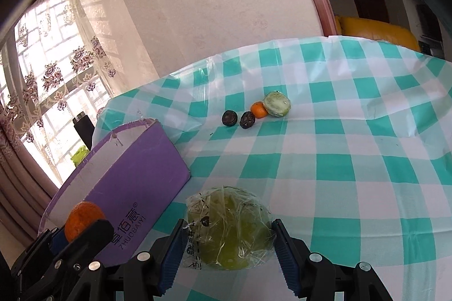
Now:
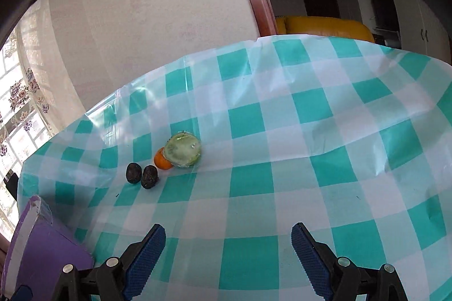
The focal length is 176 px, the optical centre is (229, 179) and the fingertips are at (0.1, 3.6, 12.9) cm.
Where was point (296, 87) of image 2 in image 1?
[356, 74]
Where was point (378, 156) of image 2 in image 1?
[410, 123]
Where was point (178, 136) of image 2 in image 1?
[273, 93]
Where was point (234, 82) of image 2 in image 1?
[313, 64]
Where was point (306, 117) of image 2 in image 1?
[363, 95]
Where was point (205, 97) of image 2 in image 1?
[292, 72]
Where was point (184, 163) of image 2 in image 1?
[279, 112]
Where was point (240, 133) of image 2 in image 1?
[318, 99]
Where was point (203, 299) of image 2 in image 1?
[305, 186]
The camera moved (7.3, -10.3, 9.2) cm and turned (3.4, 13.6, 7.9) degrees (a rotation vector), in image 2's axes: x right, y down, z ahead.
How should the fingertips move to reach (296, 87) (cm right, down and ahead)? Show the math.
Match in image 1: (356, 74)
Lens distortion: too large to triangulate
Estimated depth ≈ 25.2 cm
Right of the camera ≈ 11.3 cm
Down from the camera ≈ -15.6 cm
From the fingertips = (right, down, depth) − fingertips = (11.3, -15.6, 25.2) − (0.1, 3.6, 12.9) = (11.2, -19.2, 12.3) cm
Between the fingers? no
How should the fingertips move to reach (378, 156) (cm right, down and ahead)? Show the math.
Match in image 1: (410, 123)
Lens distortion: too large to triangulate
Estimated depth ≈ 16.9 cm
Right of the camera ≈ 19.7 cm
Down from the camera ≈ -3.0 cm
From the fingertips = (right, down, depth) − fingertips = (19.7, -3.0, 16.9) − (0.1, 3.6, 12.9) = (19.6, -6.6, 4.0) cm
Between the fingers? no
